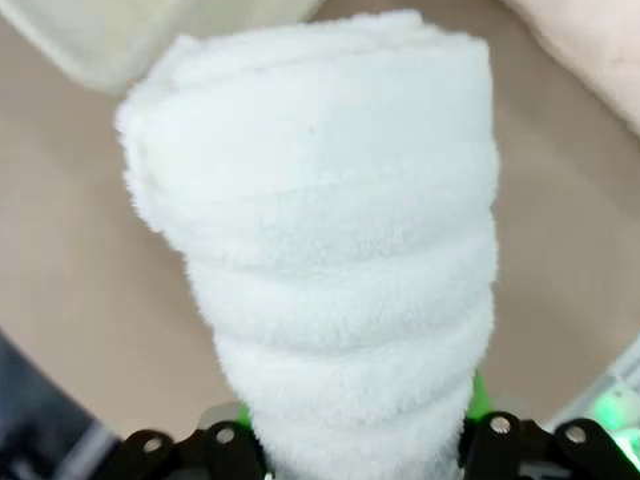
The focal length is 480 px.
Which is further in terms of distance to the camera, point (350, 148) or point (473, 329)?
point (473, 329)

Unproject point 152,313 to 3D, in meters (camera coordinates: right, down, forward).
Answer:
(-0.128, 0.055, 0.350)

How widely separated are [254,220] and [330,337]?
25 mm

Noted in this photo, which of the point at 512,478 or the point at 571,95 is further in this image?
the point at 571,95

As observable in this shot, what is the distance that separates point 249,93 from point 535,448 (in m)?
0.092

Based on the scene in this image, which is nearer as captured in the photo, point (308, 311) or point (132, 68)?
point (308, 311)

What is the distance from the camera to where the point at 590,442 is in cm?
8.6

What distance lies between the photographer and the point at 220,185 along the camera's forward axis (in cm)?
7.5

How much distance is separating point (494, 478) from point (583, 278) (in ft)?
0.819

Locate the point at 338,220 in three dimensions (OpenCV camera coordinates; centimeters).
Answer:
(0.3, -0.3, 7.4)

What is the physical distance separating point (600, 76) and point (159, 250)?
0.989 ft

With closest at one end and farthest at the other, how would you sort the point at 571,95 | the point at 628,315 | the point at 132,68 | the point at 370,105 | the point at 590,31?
the point at 370,105 → the point at 132,68 → the point at 590,31 → the point at 571,95 → the point at 628,315

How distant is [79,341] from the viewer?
14.69 inches

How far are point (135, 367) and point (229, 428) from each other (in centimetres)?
30.2

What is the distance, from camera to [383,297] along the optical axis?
81 mm

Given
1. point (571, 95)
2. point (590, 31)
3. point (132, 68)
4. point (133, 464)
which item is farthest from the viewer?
point (571, 95)

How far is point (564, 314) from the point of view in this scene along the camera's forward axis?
11.70 inches

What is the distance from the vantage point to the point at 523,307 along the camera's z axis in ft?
0.988

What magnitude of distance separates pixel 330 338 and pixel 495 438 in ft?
0.150

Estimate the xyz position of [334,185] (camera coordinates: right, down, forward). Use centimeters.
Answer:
(0.2, -0.8, 7.2)

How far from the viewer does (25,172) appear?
33.1 centimetres

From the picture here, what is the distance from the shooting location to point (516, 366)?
0.315 meters

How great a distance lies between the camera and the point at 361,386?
0.287ft
